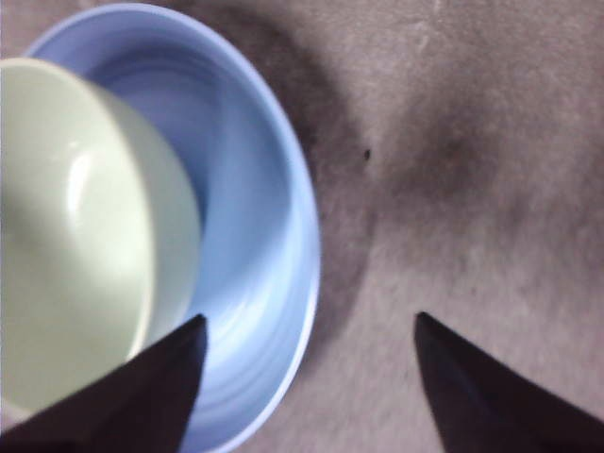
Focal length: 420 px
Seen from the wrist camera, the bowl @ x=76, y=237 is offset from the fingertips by 122 millimeters left.
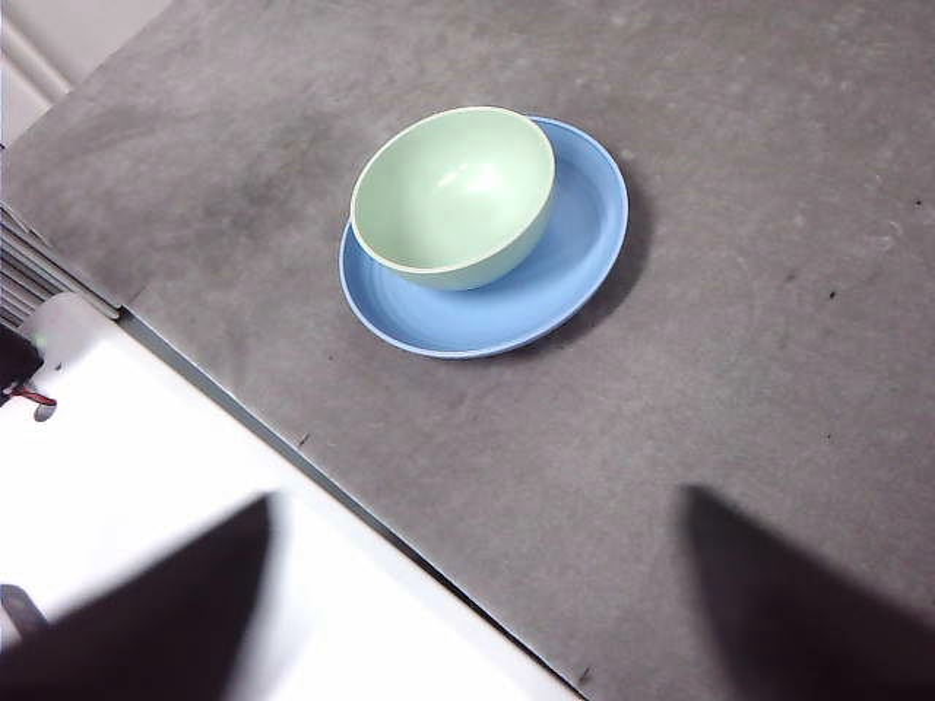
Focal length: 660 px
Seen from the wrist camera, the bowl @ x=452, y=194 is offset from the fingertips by 19 millimeters left.
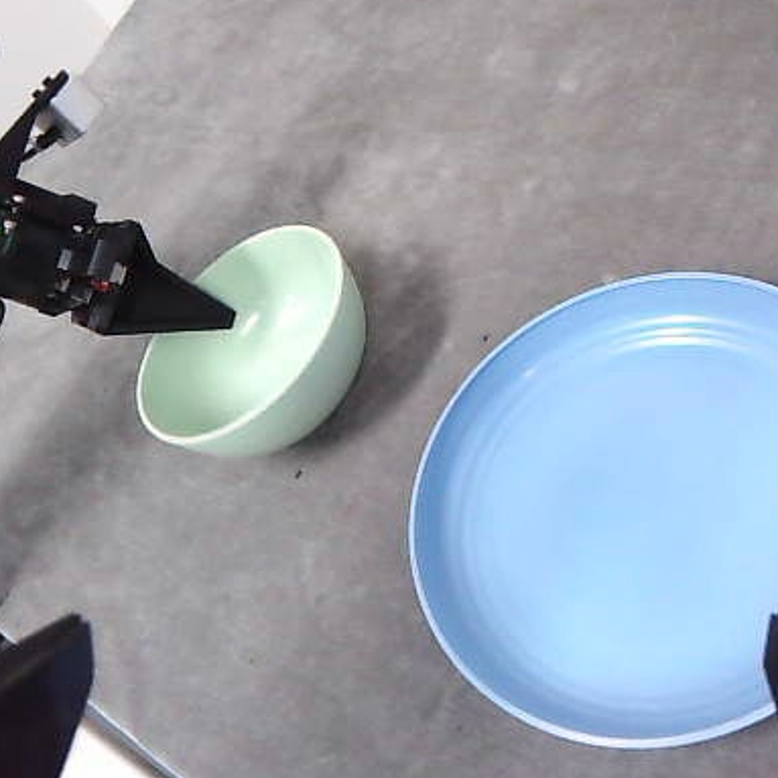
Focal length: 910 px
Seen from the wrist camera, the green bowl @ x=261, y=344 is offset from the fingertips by 96 millimeters left.
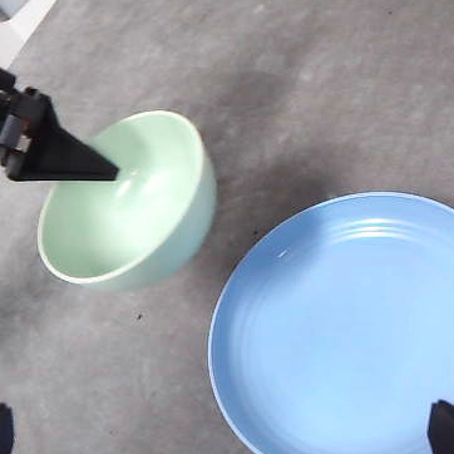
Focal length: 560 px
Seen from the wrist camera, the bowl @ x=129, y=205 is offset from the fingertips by 71 millimeters left.
